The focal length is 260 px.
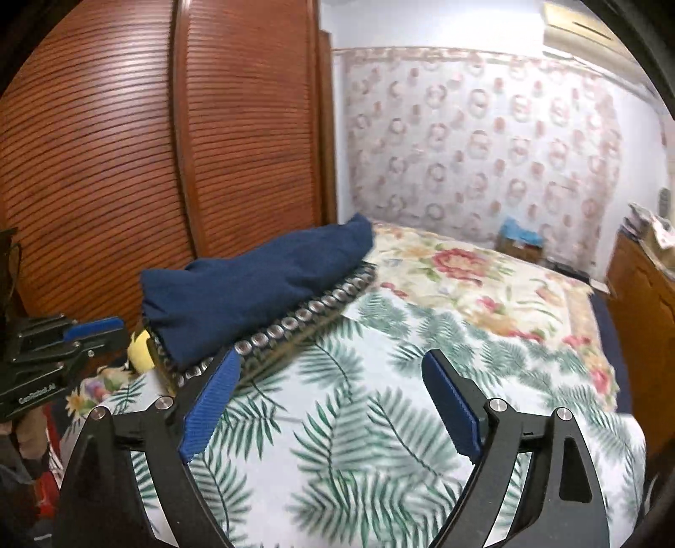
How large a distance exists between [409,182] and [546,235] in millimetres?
1157

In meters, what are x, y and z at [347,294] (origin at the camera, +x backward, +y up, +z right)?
(-0.339, -0.018, 0.023)

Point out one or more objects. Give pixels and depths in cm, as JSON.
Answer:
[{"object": "bedspread", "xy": [358, 422], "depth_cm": 23.5}, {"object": "floral blanket", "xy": [485, 287], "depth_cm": 90.2}]

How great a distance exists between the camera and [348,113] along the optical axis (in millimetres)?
1867

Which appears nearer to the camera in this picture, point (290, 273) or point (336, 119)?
point (290, 273)

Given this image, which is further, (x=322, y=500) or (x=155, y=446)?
(x=322, y=500)

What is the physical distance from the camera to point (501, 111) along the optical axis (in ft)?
4.00

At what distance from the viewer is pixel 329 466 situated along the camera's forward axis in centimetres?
19.4

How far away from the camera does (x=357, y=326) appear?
0.36 meters

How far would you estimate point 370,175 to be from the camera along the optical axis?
2.05 m

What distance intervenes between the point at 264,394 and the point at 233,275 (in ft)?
0.50

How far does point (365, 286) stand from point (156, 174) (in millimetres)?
726

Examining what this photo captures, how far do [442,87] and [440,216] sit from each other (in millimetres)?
1027

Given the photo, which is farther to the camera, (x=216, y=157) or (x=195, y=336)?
(x=216, y=157)

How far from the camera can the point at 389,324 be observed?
72.2cm

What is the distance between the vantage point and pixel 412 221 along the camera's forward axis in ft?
6.62

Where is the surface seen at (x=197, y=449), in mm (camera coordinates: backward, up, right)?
(-62, -54, -42)

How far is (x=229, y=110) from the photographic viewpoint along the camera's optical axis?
0.73 metres
